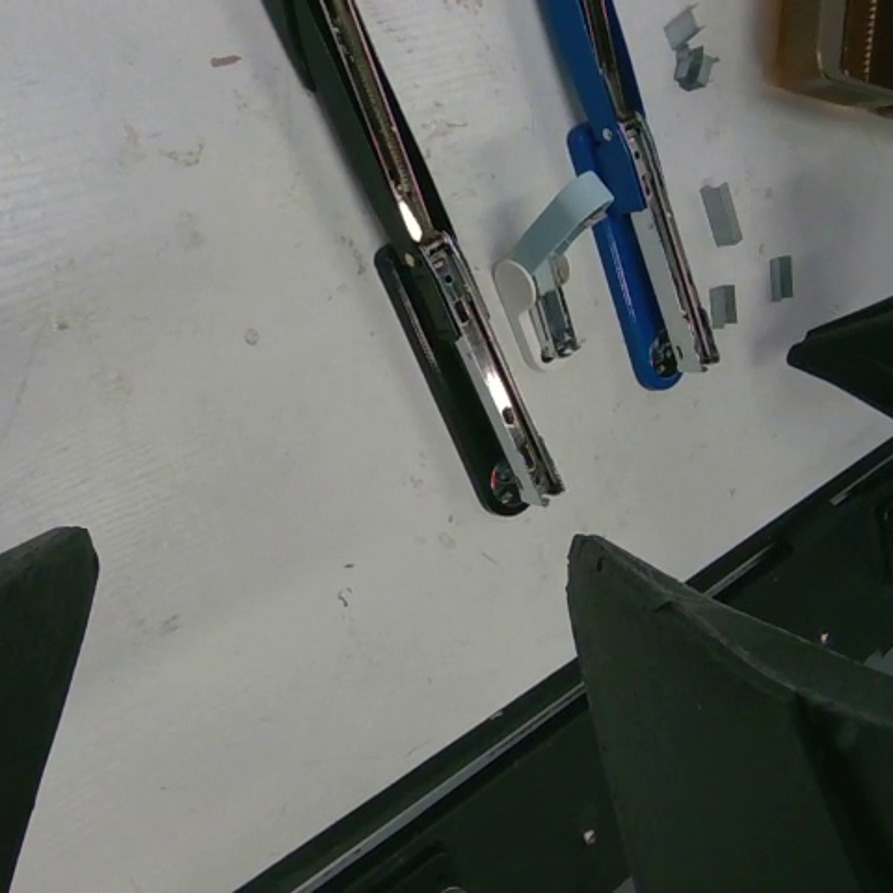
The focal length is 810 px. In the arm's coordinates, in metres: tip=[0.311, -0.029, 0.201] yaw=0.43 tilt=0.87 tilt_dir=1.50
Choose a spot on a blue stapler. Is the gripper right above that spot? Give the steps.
Blue stapler: pixel (665, 320)
Going straight down, the gripper lands at: (105, 431)
Gap right in the image ~ 0.294 m
Gap up in the image ~ 0.048 m
Image right, in the arm's axes = (cos(yaw), sin(yaw)) = (cos(0.43), sin(0.43)) = (0.909, 0.417)
Image up, in the arm's axes = (-sin(yaw), cos(yaw)) = (-0.417, 0.909)
Move = gap right * image right + gap up * image up = 0.294 * (0.909, 0.417) + 0.048 * (-0.417, 0.909) = (0.247, 0.166) m
New position = tip + move = (0.311, -0.029) + (0.247, 0.166) = (0.558, 0.137) m
Distance to move = sqrt(0.247**2 + 0.166**2) = 0.298 m
Lined up (within 0.02 m)? 0.298 >= 0.02, so no
